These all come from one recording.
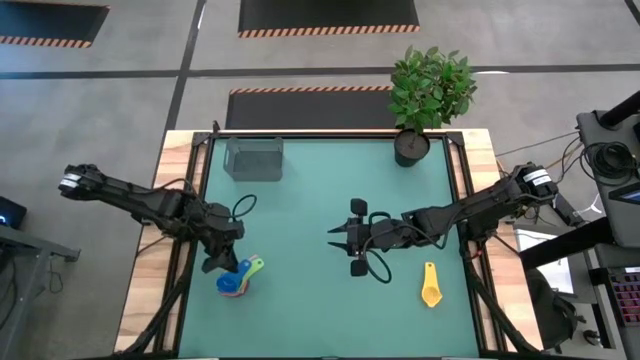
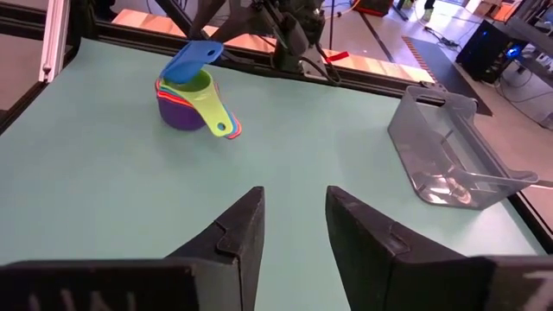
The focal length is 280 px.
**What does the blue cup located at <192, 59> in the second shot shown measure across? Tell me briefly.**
3.3 cm wide.

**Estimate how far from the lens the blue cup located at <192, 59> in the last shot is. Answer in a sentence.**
I'd say 31.8 cm.

